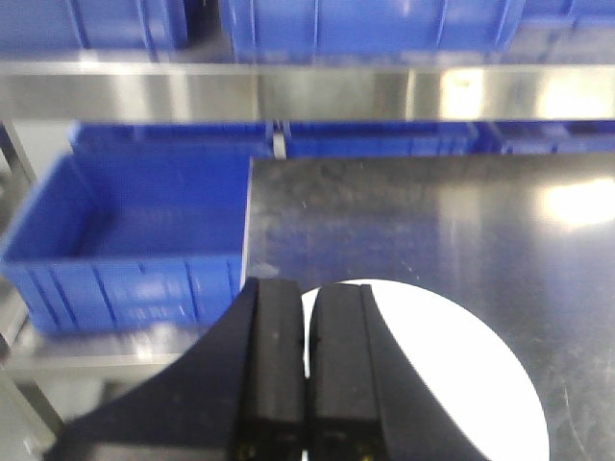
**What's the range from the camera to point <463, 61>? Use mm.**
It's about 475 mm away.

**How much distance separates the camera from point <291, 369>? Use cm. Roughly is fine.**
About 9 cm from the camera.

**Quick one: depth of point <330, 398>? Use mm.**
It's 77 mm away.

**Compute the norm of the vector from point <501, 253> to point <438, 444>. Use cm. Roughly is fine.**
Close to 38 cm.

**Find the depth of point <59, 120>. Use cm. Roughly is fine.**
I'd estimate 48 cm.

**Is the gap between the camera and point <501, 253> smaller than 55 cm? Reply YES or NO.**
YES

